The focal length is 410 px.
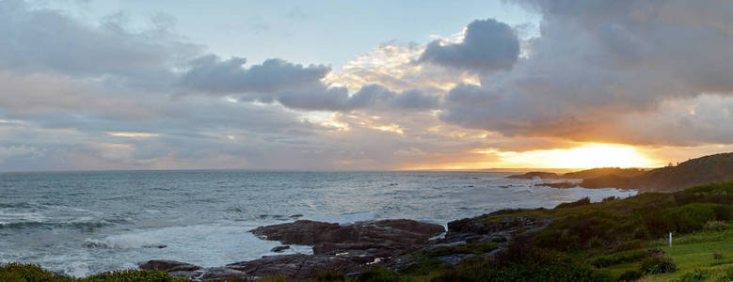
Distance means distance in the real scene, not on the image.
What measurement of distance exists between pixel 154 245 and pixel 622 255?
32.4 metres

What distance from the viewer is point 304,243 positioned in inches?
1348

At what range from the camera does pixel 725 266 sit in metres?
10.1

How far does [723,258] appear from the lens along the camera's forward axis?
1220 centimetres

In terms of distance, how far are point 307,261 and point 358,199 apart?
50.6 metres

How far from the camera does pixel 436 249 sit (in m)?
24.3

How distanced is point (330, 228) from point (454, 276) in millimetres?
23535

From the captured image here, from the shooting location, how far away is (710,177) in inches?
2635

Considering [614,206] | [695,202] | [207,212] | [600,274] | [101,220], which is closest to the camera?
[600,274]

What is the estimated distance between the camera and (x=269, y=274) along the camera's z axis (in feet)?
75.9

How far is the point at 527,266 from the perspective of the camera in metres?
12.7

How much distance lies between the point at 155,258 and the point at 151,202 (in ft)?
134

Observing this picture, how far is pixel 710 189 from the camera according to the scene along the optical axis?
30.7 m

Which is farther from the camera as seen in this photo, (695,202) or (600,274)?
(695,202)

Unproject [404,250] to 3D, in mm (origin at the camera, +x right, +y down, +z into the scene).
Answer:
(2680, 7805, 29438)

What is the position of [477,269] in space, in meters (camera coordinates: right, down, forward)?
(3.65, 4.23, 13.61)

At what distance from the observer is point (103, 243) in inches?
1316

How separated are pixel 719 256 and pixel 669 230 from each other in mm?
11692

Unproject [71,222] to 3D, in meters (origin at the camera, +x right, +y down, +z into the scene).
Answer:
(-30.63, 8.47, 43.00)

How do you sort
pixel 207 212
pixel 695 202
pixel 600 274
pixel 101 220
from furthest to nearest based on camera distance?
pixel 207 212 → pixel 101 220 → pixel 695 202 → pixel 600 274

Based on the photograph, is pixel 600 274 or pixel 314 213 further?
pixel 314 213

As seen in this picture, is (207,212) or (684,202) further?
(207,212)

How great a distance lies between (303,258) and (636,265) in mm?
18785
